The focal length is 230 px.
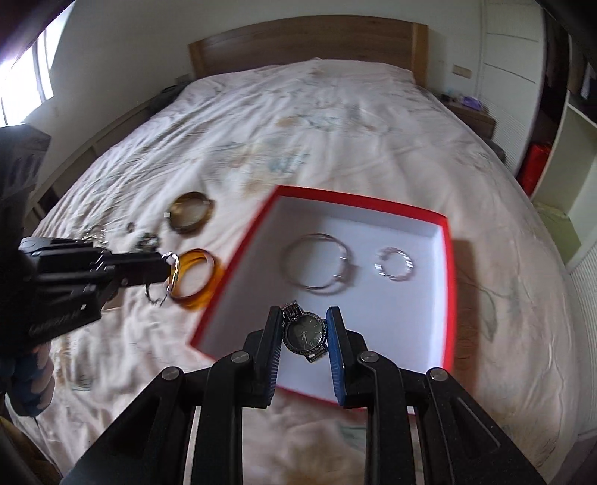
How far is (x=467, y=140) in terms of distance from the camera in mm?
413

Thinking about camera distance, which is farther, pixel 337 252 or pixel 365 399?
pixel 337 252

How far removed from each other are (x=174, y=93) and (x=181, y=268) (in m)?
1.985

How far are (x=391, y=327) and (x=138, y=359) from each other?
0.268 metres

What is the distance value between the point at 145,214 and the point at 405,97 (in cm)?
97.5

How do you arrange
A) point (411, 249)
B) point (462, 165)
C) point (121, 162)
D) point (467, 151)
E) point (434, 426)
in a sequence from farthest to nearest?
point (121, 162) → point (467, 151) → point (462, 165) → point (411, 249) → point (434, 426)

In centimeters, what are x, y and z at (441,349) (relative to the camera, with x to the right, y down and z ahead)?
(11.8, 8.2, 16.0)

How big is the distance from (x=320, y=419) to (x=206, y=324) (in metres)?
0.125

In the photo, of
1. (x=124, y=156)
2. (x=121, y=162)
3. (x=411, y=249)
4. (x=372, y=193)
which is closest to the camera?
(x=411, y=249)

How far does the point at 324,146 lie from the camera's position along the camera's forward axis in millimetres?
394

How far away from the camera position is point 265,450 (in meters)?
0.129

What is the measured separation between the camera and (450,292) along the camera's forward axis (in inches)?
6.93

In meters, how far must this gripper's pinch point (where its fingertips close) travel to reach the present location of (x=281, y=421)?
0.103

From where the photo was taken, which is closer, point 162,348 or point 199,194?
point 162,348

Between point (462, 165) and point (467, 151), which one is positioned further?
point (467, 151)

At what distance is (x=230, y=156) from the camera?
417mm

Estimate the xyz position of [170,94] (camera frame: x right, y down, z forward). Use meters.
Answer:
(-1.129, -1.348, 1.348)

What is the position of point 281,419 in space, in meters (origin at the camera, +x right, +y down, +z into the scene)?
(-0.018, 0.134, 0.151)

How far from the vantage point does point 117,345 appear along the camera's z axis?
0.197 m

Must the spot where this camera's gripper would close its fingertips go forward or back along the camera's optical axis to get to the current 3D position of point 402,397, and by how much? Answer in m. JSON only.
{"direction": "back", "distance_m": 0.074}

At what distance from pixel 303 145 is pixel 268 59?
5.067ft

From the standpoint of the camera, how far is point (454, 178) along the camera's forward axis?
0.980ft

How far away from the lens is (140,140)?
0.695 m

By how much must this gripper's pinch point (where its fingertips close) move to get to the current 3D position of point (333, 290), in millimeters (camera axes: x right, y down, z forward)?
(28, 0, 96)

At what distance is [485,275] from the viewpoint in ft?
0.641

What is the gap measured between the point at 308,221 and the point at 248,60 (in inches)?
71.75

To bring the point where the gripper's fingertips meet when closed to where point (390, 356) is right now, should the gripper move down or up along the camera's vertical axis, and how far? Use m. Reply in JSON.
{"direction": "down", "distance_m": 0.054}
